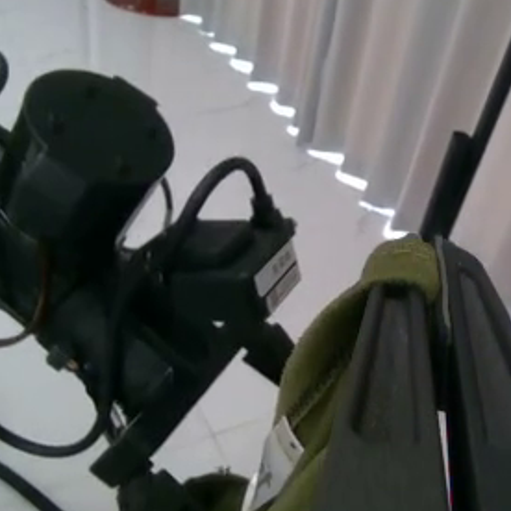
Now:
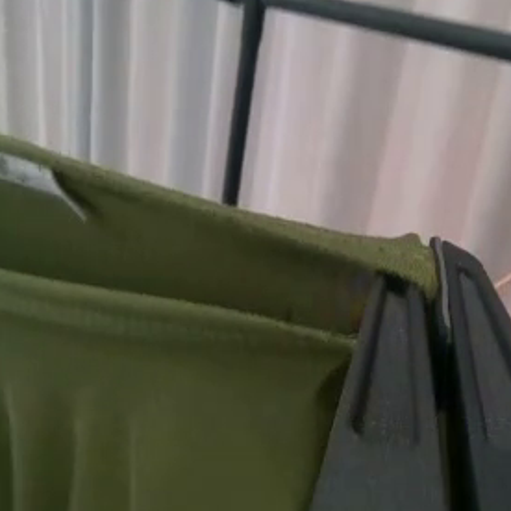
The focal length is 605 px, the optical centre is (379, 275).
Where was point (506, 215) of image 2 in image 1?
out of view
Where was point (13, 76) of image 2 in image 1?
out of view
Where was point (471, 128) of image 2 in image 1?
out of view
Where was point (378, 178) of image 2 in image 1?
out of view
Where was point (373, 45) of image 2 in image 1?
out of view
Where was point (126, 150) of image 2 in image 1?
out of view
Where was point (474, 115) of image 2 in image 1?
out of view
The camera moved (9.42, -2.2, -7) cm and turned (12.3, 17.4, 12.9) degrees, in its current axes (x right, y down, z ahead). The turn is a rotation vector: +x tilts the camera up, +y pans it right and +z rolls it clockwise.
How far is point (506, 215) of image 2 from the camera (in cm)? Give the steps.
Match in image 1: out of view, so can't triangulate
Depth by eye ≈ 122.5 cm
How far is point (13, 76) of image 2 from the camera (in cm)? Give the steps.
Match in image 1: out of view, so can't triangulate
Depth by eye ≈ 200.1 cm
